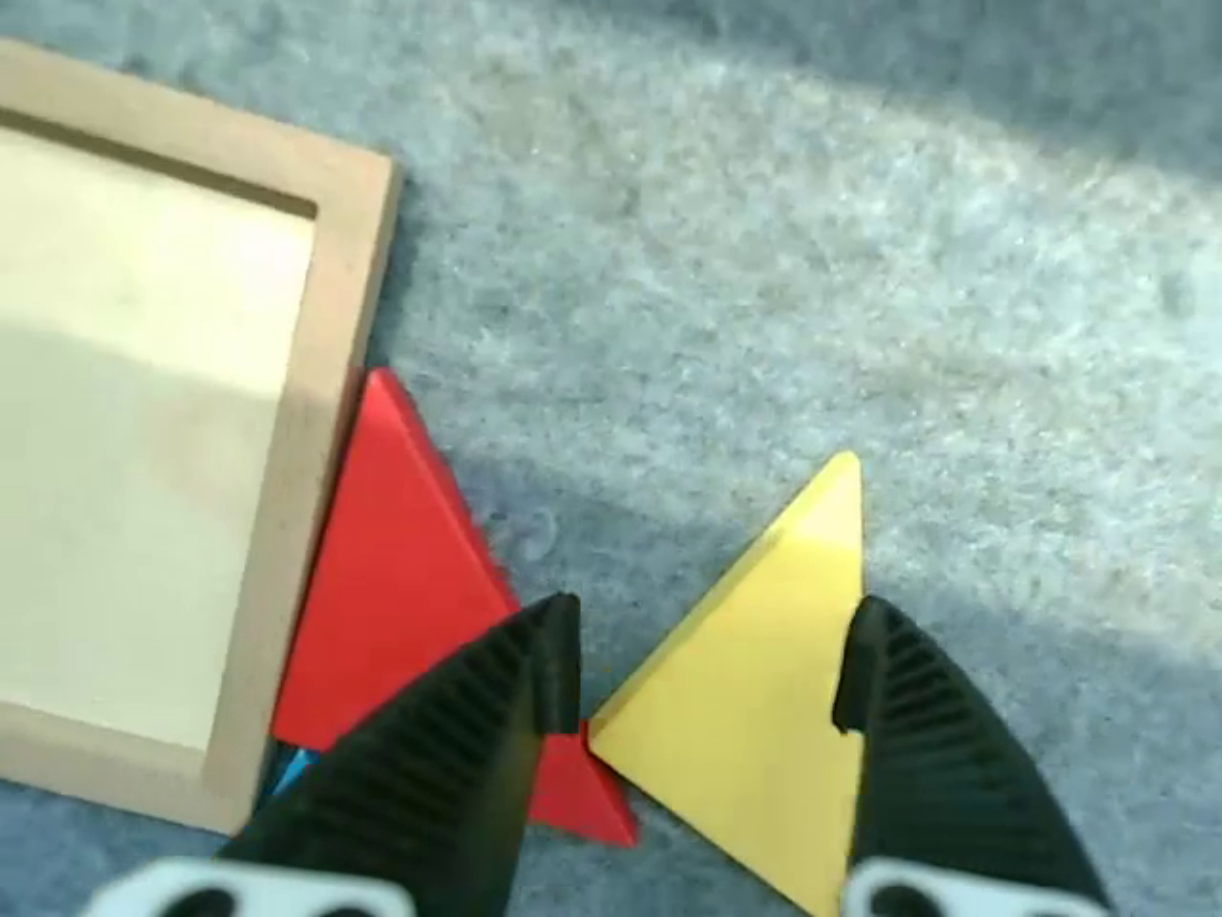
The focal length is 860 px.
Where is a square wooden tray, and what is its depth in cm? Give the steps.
Location: (193, 243)
Edge pixels: (48, 788), (204, 100)
Size in the image = √((204 - 48)² + (788 - 100)²) = 705 px
Physical size ≈ 12.0 cm
Depth = focal length × physical size / size in the image = 860 × 12.0 / 705 = 14.6 cm
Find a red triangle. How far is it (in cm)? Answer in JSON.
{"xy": [409, 583], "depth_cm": 14.3}
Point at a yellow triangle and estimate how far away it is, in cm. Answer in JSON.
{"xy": [718, 726], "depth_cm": 15.3}
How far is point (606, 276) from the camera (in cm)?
14.1
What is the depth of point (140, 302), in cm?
13.7
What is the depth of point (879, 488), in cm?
15.0
